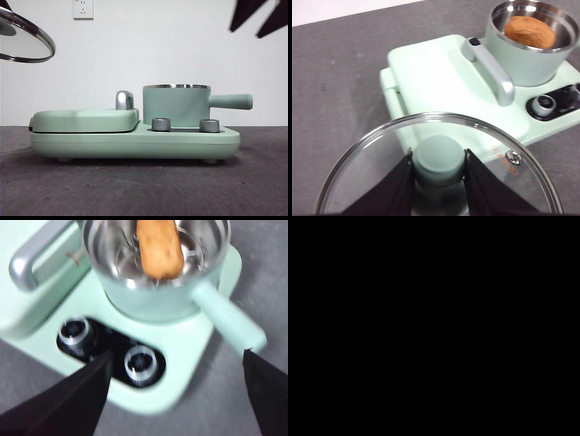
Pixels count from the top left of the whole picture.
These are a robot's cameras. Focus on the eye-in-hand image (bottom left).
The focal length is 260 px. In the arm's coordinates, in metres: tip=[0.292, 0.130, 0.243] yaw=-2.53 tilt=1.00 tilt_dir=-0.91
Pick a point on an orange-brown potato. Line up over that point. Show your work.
Orange-brown potato: at (159, 242)
Going straight down, the gripper lands at: (189, 434)
Error right in the picture ≈ -0.025 m
Error up in the picture ≈ 0.156 m
Picture right, in the arm's axes = (cos(yaw), sin(yaw)) = (cos(-2.53), sin(-2.53)) = (-0.819, -0.574)
Picture up, in the arm's axes = (-sin(yaw), cos(yaw)) = (0.574, -0.819)
Move = error right × picture right + error up × picture up = -0.025 × (-0.819, -0.574) + 0.156 × (0.574, -0.819) = (0.110, -0.113) m
Target = tip + move = (0.292, 0.130) + (0.110, -0.113) = (0.402, 0.017) m
Distance to move = √(0.110² + (-0.113)²) = 0.158 m
Lined up already (within 0.02 m)? 0.158 ≥ 0.02, so no
